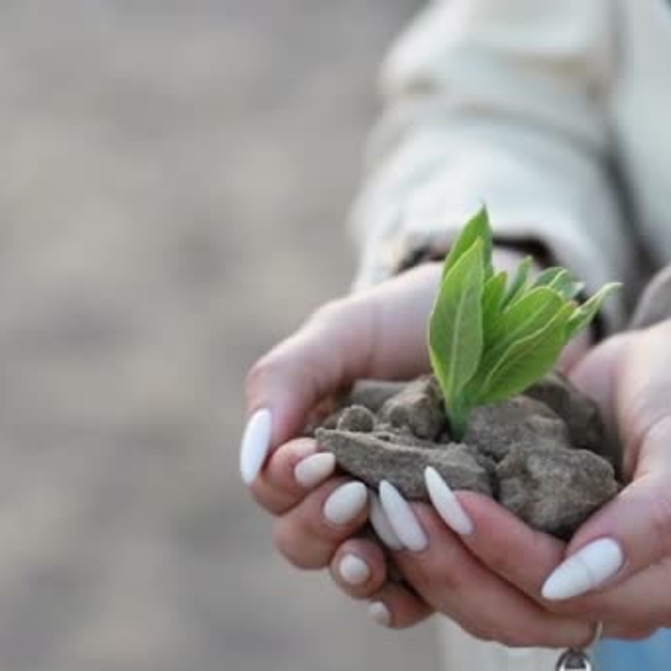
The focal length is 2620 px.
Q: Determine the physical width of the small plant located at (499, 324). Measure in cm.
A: 5.3 centimeters
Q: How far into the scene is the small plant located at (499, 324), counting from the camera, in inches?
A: 29.9 inches
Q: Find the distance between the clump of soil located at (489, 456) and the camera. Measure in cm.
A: 75.2 centimeters
